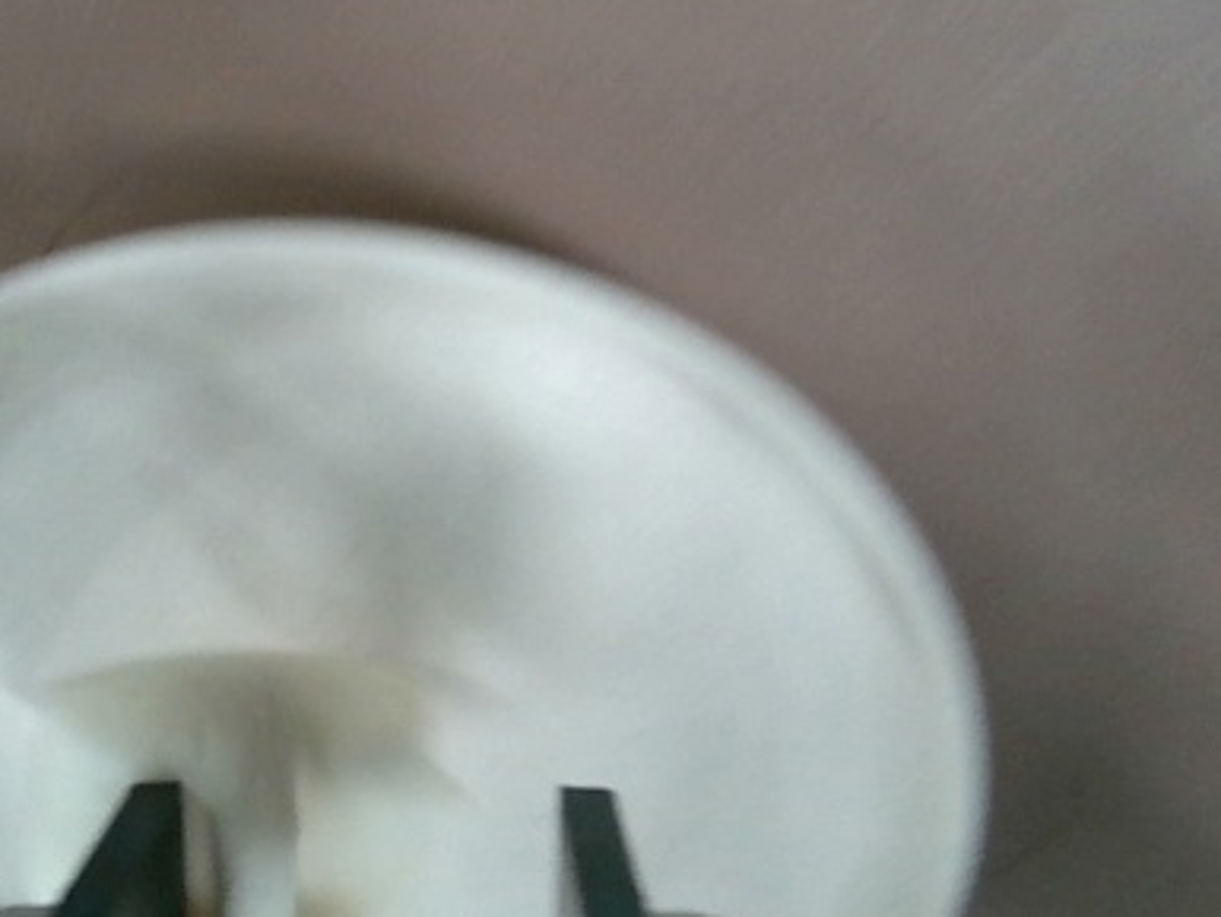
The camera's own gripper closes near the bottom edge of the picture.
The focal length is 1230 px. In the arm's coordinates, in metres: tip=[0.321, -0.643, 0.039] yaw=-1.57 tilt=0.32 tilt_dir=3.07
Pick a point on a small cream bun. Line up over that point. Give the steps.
Small cream bun: at (274, 829)
Going straight down, the gripper lands at: (385, 722)
Gap right in the picture ~ -0.016 m
Gap up in the picture ~ -0.005 m
Picture right, in the arm's axes = (cos(yaw), sin(yaw)) = (cos(-1.57), sin(-1.57)) = (0.001, -1.000)
Picture up, in the arm's axes = (-sin(yaw), cos(yaw)) = (1.000, 0.001)
Move = gap right * picture right + gap up * picture up = -0.016 * (0.001, -1.000) + (-0.005) * (1.000, 0.001) = (-0.005, 0.016) m
Target = tip + move = (0.321, -0.643) + (-0.005, 0.016) = (0.316, -0.627) m
Distance to move = sqrt((-0.005)**2 + 0.016**2) = 0.017 m
Lined up before moving (within 0.02 m)? 0.017 < 0.02, so yes
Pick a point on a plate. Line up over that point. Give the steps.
Plate: at (689, 518)
Going straight down, the gripper lands at: (385, 722)
Gap right in the picture ~ 0.047 m
Gap up in the picture ~ 0.037 m
Picture right, in the arm's axes = (cos(yaw), sin(yaw)) = (cos(-1.57), sin(-1.57)) = (0.001, -1.000)
Picture up, in the arm's axes = (-sin(yaw), cos(yaw)) = (1.000, 0.001)
Move = gap right * picture right + gap up * picture up = 0.047 * (0.001, -1.000) + 0.037 * (1.000, 0.001) = (0.037, -0.047) m
Target = tip + move = (0.321, -0.643) + (0.037, -0.047) = (0.358, -0.690) m
Distance to move = sqrt(0.037**2 + (-0.047)**2) = 0.060 m
Lined up before moving (within 0.02 m)? 0.060 >= 0.02, so no
